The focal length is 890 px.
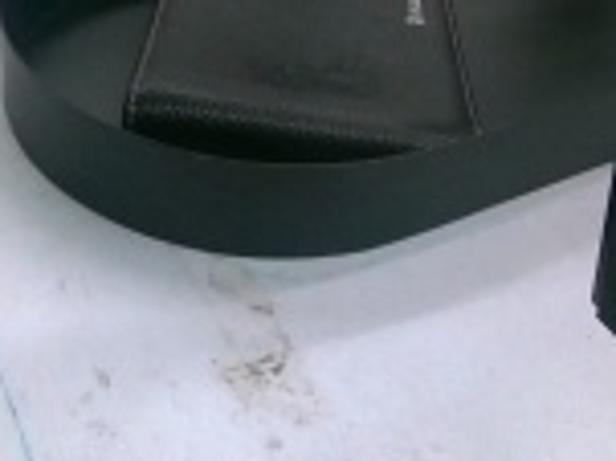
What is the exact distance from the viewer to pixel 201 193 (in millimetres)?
206

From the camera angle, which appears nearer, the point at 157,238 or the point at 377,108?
the point at 157,238

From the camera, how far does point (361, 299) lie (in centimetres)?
21.7

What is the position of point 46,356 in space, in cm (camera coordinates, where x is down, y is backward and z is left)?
(2.7, -19.0, 5.7)

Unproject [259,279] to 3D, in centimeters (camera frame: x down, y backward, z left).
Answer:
(1.2, -21.6, 1.2)

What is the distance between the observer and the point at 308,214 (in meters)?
0.213

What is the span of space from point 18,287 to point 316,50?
4.53 inches

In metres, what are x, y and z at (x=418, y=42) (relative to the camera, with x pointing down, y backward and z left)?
(-0.059, -0.279, -0.034)

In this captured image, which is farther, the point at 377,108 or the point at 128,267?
the point at 377,108

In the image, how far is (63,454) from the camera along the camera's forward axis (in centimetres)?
17.4

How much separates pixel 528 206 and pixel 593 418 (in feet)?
0.226

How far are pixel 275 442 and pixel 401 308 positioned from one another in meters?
0.050

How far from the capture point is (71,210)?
225 millimetres

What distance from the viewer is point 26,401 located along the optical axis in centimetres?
18.1

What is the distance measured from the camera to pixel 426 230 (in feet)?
0.775

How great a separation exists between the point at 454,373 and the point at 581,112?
0.270 ft

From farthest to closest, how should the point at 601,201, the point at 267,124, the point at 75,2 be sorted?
the point at 75,2 → the point at 601,201 → the point at 267,124

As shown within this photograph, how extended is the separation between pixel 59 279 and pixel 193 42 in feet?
0.286

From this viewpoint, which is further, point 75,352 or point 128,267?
point 128,267

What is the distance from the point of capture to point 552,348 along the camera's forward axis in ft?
0.706

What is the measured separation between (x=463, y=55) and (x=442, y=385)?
0.143 meters

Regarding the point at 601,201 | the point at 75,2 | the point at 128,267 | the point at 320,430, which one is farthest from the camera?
the point at 75,2

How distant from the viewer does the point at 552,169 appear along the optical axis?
0.828 ft
